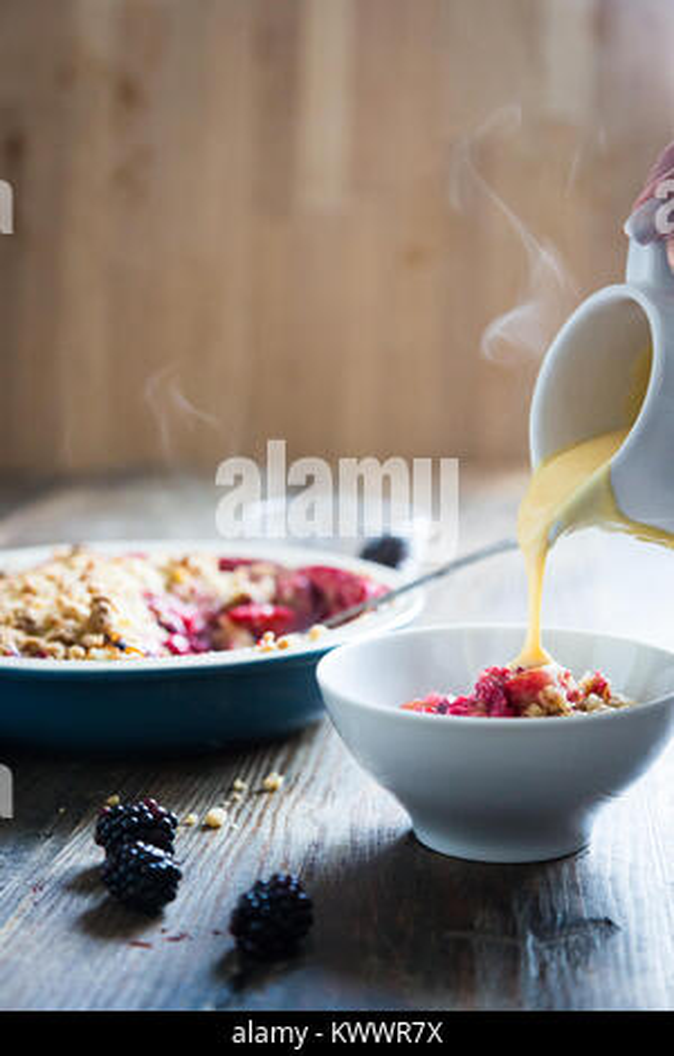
(1) The blackberry at (272, 917) — depth? Use cm. Reply in plain English.
Solution: Maybe 54.0 centimetres.
(2) In the actual world, the baked fruit filling at (524, 695) is how far from the blackberry at (272, 917)? Use cm. Reply in plain English.
Solution: roughly 11.9 centimetres
(3) The baked fruit filling at (524, 695) or the point at (367, 578): which one is farther away from the camera? Reply in plain English.
Solution: The point at (367, 578) is deeper.
(4) Please give distance of the point at (272, 607) from the point at (571, 432). Use cm. Reply in plain English.
Solution: ~18.4 centimetres
(5) How far off is the point at (367, 578) from the point at (511, 825)? Use cm. Reply in plain English.
Solution: approx 22.3 centimetres
(6) Guess how far the point at (571, 432) is from the lens. Use cm. Reply in plain English.
Solution: 65.3 centimetres, roughly.
(7) ok so the point at (272, 607) and the point at (511, 825), which one is further away from the camera in this shot
Reply in plain English.
Solution: The point at (272, 607).
